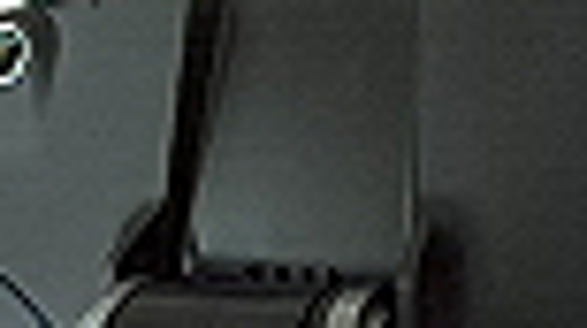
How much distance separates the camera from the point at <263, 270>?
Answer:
0.496 meters
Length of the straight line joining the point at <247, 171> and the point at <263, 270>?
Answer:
0.075 meters
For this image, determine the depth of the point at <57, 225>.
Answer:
0.554 meters
